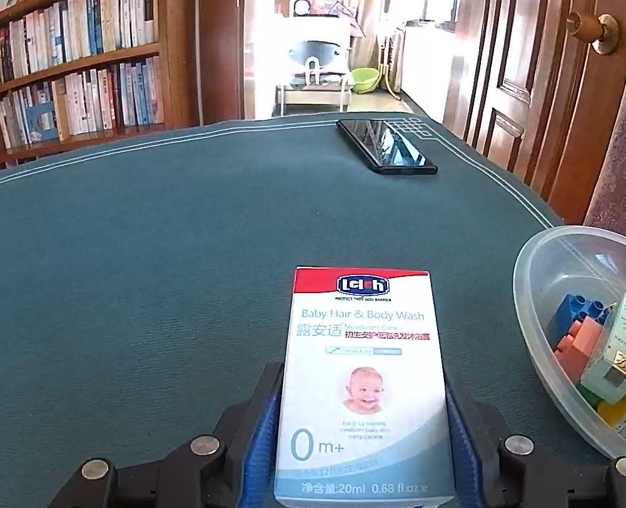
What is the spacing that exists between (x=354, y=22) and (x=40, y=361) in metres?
4.789

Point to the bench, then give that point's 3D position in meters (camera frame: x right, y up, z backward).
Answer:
[114, 294], at (-0.145, -0.027, -0.252)

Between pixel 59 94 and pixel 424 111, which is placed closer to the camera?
pixel 59 94

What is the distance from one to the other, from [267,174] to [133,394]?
0.262 m

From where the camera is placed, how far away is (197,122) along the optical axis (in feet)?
3.876

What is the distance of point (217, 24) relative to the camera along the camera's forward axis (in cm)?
102.7

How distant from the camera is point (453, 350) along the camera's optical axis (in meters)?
0.218

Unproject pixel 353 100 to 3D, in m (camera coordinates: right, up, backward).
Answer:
(0.385, 1.581, -3.719)

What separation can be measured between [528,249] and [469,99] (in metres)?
0.986

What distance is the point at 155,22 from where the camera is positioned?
88.4 cm

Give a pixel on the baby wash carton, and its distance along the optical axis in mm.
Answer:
[364, 388], 99 mm

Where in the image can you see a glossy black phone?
[386,147]

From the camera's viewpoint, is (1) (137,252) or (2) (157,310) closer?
(2) (157,310)

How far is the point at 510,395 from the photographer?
7.48 inches

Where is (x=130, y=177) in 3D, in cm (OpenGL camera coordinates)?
(-20.8, 8.8, -39.6)

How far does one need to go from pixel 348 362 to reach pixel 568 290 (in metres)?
0.235

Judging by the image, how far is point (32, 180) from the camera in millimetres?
409

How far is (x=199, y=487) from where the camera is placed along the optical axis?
63 millimetres

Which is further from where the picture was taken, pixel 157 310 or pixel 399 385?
pixel 157 310

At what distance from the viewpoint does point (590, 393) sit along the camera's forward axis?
6.01 inches
